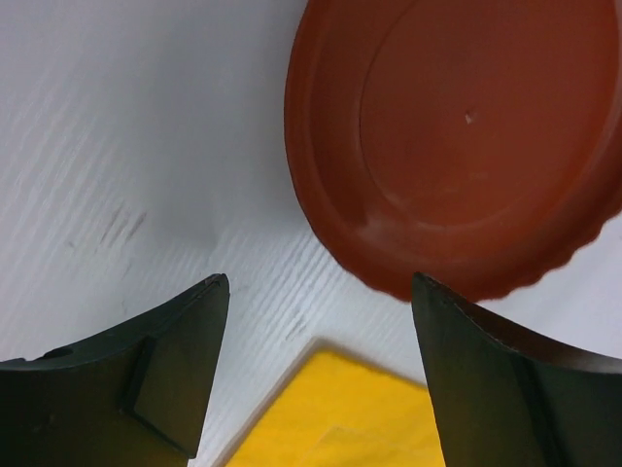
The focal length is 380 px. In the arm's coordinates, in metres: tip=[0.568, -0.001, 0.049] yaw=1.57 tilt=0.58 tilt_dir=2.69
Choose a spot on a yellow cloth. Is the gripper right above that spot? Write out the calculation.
Yellow cloth: at (344, 413)
Spot straight below the gripper: (304, 258)
Error right in the image ~ 0.022 m
Error up in the image ~ -0.100 m
Image right, in the arm's axes = (cos(yaw), sin(yaw)) = (cos(1.57), sin(1.57)) = (0.001, 1.000)
Image up, in the arm's axes = (-sin(yaw), cos(yaw)) = (-1.000, 0.001)
Move = error right * image right + error up * image up = 0.022 * (0.001, 1.000) + (-0.100) * (-1.000, 0.001) = (0.100, 0.022) m
Goal = tip + move = (0.568, -0.001) + (0.100, 0.022) = (0.668, 0.021) m
Length of the move = sqrt(0.100**2 + 0.022**2) = 0.102 m
Lined up (within 0.02 m)? 0.102 >= 0.02, so no
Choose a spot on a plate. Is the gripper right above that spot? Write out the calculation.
Plate: at (454, 141)
Spot straight below the gripper: (304, 258)
Error right in the image ~ 0.068 m
Error up in the image ~ 0.050 m
Image right, in the arm's axes = (cos(yaw), sin(yaw)) = (cos(1.57), sin(1.57)) = (0.001, 1.000)
Image up, in the arm's axes = (-sin(yaw), cos(yaw)) = (-1.000, 0.001)
Move = error right * image right + error up * image up = 0.068 * (0.001, 1.000) + 0.050 * (-1.000, 0.001) = (-0.050, 0.068) m
Goal = tip + move = (0.568, -0.001) + (-0.050, 0.068) = (0.518, 0.067) m
Length of the move = sqrt((-0.050)**2 + 0.068**2) = 0.084 m
Lined up (within 0.02 m)? 0.084 >= 0.02, so no
